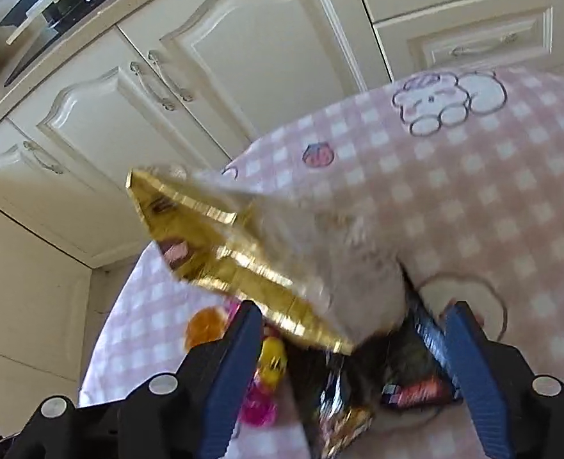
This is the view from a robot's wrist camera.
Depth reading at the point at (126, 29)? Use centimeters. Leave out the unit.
60.4
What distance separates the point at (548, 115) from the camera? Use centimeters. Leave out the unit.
20.7
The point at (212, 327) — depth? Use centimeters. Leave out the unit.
25.1
